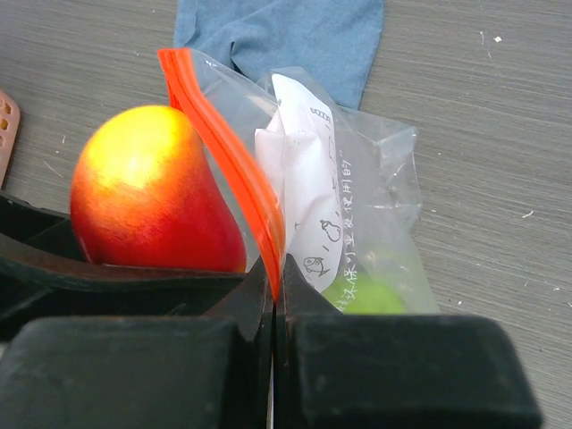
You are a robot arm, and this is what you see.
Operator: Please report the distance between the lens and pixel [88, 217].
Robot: 12.7cm.
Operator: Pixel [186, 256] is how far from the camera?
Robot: 13.6cm.
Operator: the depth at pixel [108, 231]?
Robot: 12.6cm.
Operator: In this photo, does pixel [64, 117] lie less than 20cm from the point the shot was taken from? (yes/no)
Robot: No.
